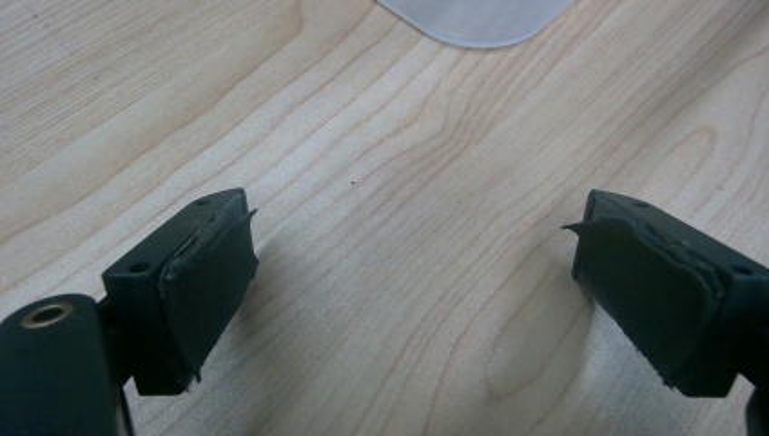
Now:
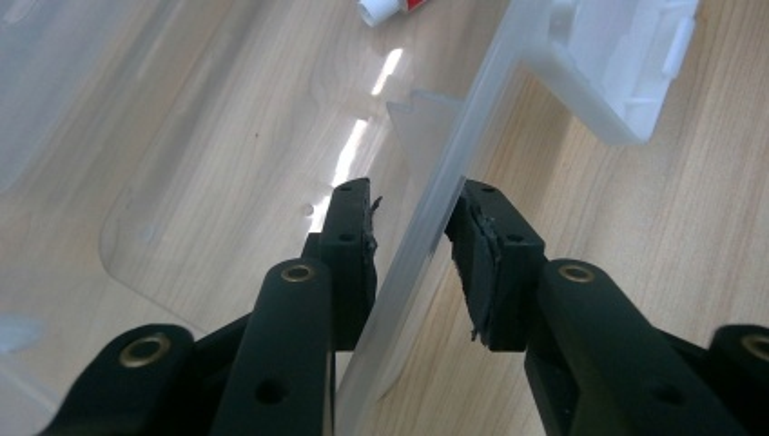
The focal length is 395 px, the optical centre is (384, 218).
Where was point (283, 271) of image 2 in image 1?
on the gripper
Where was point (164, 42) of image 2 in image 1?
out of view
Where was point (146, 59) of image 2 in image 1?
out of view
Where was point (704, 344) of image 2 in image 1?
out of view
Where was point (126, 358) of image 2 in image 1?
on the gripper
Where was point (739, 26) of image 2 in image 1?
out of view
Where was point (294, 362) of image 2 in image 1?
on the gripper
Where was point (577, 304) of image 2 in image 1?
on the gripper
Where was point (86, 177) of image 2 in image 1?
out of view
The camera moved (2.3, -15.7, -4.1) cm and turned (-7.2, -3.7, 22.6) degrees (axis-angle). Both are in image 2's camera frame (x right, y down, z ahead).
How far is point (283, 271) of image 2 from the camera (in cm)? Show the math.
Match in image 1: it moves with the camera, so can't triangulate
Depth by eye ≈ 7.4 cm
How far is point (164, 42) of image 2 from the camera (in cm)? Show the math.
Match in image 1: out of view, so can't triangulate
Depth by eye ≈ 23.1 cm
